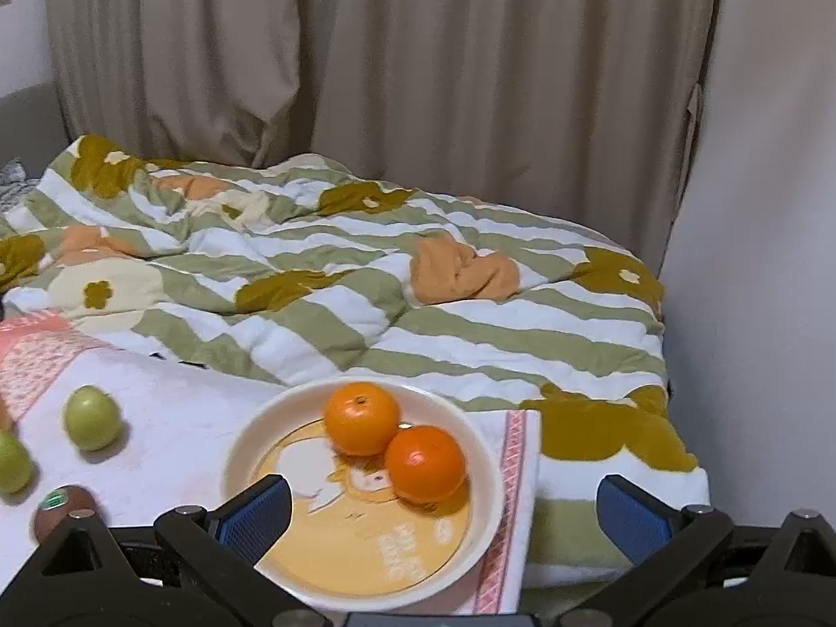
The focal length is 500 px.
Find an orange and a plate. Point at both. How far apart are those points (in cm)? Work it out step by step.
Orange: at (424, 462), depth ~ 32.9 cm
Plate: at (354, 549), depth ~ 31.4 cm
Difference across the image ~ 7.5 cm
Depth difference = 32.9 - 31.4 = 1.5 cm
Distance = sqrt(difference across the image**2 + depth difference**2) = sqrt(7.5**2 + 1.5**2) = 7.6 cm
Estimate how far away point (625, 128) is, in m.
1.194
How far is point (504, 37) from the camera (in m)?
1.084
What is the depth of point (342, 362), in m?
0.742
